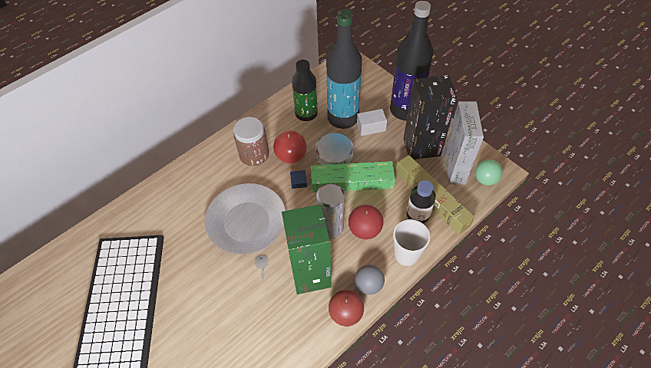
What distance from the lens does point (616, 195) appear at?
1984 mm

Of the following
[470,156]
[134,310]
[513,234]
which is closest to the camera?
[134,310]

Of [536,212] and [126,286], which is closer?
[126,286]

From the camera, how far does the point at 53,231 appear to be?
1.258 meters

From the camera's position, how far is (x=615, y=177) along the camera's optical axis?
79.86 inches

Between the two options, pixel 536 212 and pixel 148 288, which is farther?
pixel 536 212

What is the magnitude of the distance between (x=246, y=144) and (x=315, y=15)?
533 mm

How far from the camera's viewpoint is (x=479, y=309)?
1746 millimetres

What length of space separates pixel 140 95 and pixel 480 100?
156.4 centimetres

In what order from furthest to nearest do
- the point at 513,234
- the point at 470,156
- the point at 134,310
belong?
the point at 513,234 > the point at 470,156 > the point at 134,310

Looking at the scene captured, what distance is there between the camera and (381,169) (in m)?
1.110

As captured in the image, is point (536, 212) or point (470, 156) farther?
point (536, 212)

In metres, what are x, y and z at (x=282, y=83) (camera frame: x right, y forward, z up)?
(-0.129, 1.524, 0.299)

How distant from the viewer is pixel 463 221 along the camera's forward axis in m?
1.028

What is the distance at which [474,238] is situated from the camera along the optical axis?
189.2cm

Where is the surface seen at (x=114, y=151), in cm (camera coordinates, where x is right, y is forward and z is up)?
(-50.9, 123.0, 7.9)

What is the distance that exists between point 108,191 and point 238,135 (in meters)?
0.444

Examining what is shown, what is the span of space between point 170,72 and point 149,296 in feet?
1.723

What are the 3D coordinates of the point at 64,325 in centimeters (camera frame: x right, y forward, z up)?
(-49.6, 96.9, -26.9)

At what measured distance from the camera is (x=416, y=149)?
44.53 inches

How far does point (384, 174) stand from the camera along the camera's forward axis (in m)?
1.102

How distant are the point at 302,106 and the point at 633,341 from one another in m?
1.364

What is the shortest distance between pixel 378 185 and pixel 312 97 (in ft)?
0.841
